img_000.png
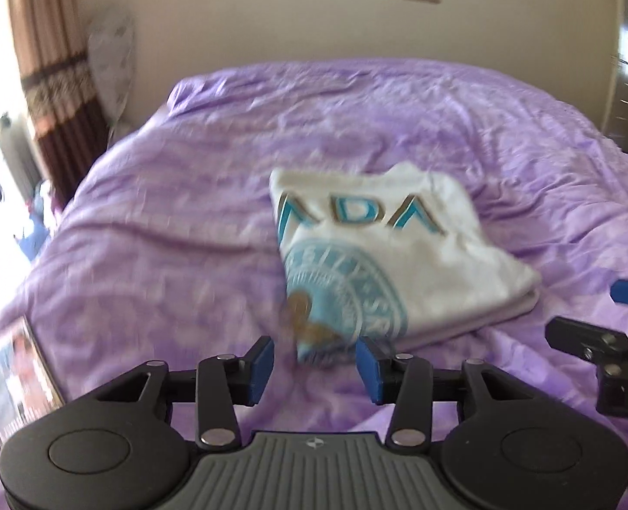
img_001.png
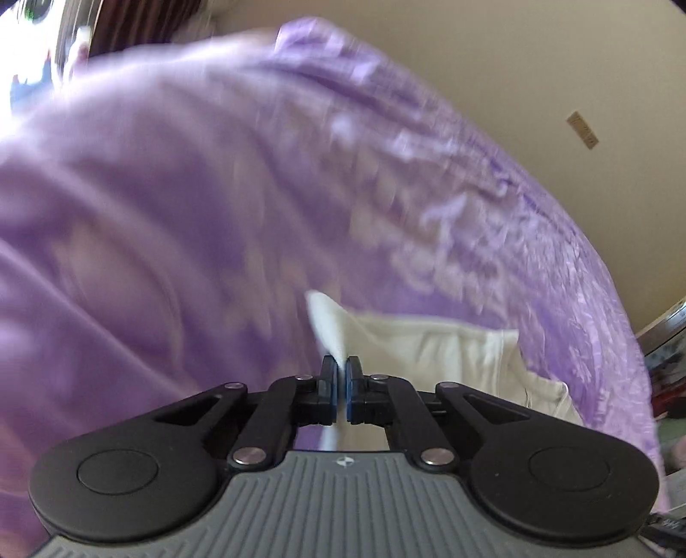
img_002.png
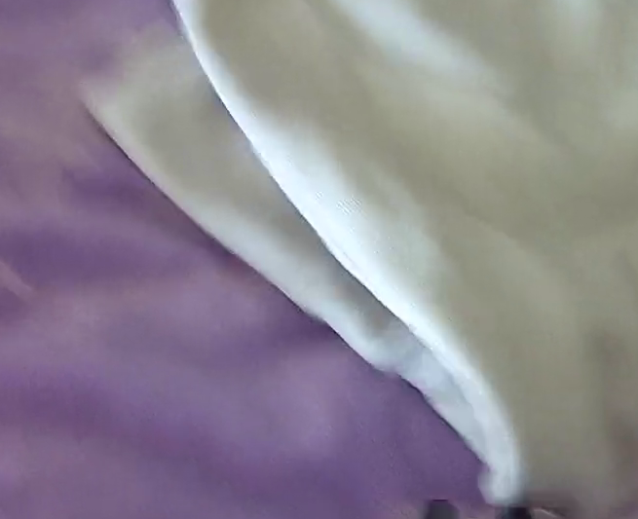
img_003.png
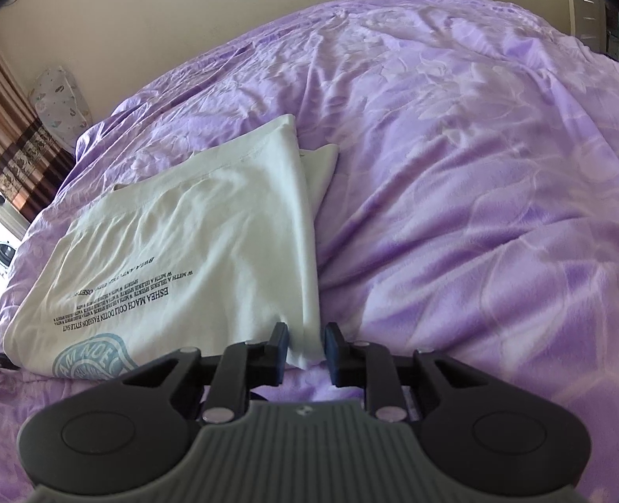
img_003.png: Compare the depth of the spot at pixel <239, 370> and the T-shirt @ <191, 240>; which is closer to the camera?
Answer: The spot at pixel <239, 370>, I think.
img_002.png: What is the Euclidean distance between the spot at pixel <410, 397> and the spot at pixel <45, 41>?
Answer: Roughly 21.6cm in a straight line.
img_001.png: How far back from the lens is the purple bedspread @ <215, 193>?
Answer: Around 16.9cm.
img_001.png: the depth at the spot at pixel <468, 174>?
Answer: About 51.7cm from the camera.
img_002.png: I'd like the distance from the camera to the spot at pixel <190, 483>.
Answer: Around 16.9cm.
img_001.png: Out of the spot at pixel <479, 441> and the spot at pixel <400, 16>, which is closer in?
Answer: Pretty sure it's the spot at pixel <479, 441>.
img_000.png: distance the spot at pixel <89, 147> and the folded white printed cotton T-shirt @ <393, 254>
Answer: I'd say 176.0cm.
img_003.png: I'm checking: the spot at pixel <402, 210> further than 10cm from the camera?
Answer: Yes.
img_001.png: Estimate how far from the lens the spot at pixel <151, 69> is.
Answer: Its depth is about 17.0cm.
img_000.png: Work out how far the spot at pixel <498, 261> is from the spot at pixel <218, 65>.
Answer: About 200.5cm apart.
